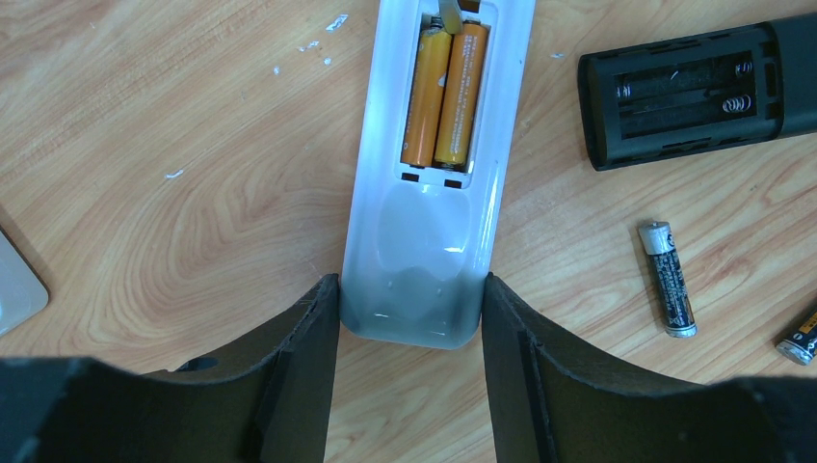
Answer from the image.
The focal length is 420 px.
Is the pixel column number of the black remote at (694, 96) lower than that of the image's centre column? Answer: no
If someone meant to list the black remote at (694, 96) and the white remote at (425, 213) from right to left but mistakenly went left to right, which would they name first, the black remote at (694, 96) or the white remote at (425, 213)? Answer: the white remote
